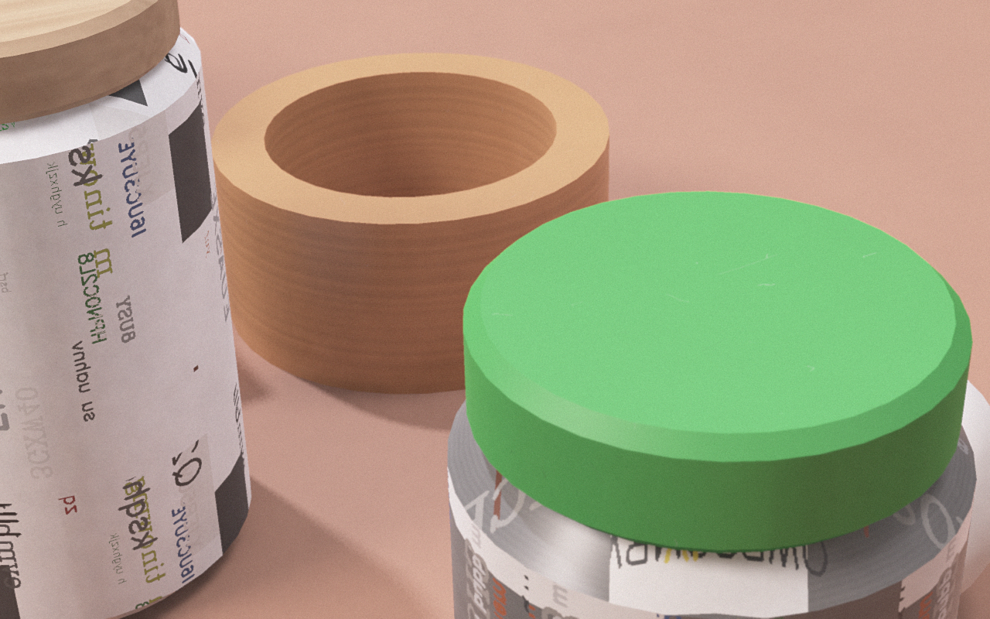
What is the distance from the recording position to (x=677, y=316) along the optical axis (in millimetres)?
195

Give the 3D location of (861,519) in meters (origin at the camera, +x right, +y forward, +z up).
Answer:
(0.038, 0.182, -0.022)

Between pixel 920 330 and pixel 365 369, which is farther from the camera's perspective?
pixel 365 369

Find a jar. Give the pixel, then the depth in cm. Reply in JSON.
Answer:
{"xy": [711, 419], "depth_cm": 17.7}

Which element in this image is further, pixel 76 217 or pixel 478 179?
pixel 478 179

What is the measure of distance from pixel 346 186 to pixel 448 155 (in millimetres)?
30

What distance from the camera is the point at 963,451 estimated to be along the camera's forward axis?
0.203m

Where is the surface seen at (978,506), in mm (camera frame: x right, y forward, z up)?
(91, 336, -37)

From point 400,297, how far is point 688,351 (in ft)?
0.800

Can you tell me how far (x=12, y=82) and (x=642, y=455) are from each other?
0.170 metres

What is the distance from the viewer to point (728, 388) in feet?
0.597

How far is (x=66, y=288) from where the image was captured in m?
0.325

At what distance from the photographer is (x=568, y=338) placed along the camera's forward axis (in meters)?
0.191

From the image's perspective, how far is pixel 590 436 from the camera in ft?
0.586

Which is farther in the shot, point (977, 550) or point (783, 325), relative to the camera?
point (977, 550)

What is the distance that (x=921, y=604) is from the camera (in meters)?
0.192

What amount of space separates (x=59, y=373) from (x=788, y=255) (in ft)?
0.565

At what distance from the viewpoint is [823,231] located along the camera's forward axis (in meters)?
0.210
